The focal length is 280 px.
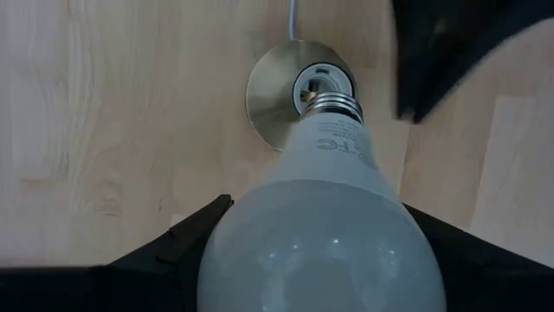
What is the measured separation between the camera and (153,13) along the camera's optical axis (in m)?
0.221

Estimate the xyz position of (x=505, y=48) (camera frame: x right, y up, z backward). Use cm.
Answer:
(21.3, 10.3, -26.1)

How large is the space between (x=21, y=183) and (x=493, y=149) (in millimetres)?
420

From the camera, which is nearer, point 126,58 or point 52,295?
point 52,295

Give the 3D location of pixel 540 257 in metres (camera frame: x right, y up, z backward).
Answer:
(0.274, -0.104, -0.291)

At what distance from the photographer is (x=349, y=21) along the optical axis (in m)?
0.241

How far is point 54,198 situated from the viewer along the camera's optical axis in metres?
0.224

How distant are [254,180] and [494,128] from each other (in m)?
0.238

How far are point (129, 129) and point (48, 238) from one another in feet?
0.365

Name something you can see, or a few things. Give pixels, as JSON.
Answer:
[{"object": "round metal socket", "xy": [298, 87]}]

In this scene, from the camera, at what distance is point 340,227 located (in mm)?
58

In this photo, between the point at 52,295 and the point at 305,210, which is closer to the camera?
the point at 52,295

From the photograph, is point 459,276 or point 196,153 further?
point 196,153

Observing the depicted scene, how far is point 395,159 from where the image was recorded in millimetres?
260

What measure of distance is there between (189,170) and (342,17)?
0.185 meters

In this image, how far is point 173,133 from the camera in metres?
0.232

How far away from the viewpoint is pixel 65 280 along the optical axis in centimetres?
3.5

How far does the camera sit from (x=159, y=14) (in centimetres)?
22.2
